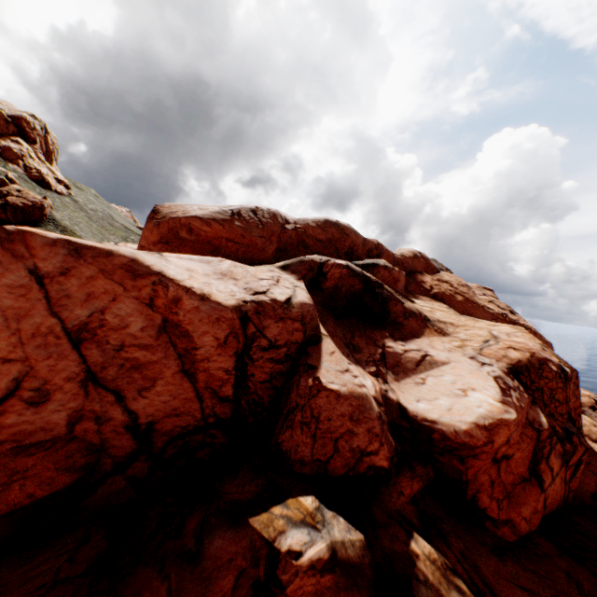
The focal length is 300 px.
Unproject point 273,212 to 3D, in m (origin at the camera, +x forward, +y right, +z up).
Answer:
(27.05, -2.24, 7.82)

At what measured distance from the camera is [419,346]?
61.0 feet

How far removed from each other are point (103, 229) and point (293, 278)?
201ft

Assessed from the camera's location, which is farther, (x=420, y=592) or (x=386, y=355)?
(x=386, y=355)

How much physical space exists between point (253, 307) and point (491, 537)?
15.0m

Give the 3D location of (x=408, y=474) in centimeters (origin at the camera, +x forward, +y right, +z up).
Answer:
(1292, 474, -761)

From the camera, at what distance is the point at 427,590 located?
974cm

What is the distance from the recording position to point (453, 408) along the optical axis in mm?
13891

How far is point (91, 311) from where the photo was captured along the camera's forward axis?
12562 mm

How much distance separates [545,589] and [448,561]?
13.9 feet

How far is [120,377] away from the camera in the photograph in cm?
1286

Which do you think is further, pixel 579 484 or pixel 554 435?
pixel 579 484

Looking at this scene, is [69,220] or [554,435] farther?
[69,220]

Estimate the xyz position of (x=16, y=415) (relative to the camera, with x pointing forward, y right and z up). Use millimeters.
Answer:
(10820, -10229, -4244)

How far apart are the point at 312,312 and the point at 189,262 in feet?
25.6

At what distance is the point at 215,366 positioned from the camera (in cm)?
1428

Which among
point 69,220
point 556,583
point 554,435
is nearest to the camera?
point 556,583

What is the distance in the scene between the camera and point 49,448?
36.8ft

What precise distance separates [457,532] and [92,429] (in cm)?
1596

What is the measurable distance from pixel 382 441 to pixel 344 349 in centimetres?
513

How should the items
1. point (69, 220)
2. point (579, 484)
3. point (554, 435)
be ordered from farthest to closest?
point (69, 220), point (579, 484), point (554, 435)

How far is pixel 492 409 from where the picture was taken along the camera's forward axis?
13516 mm

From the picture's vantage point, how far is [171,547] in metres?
10.1
